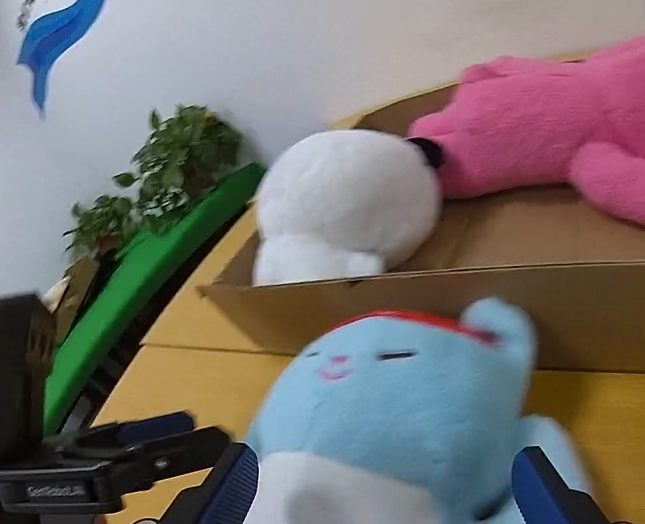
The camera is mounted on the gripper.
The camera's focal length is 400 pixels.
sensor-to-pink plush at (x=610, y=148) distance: 226 mm.
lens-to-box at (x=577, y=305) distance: 148 mm.
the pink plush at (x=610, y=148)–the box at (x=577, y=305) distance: 160 mm.
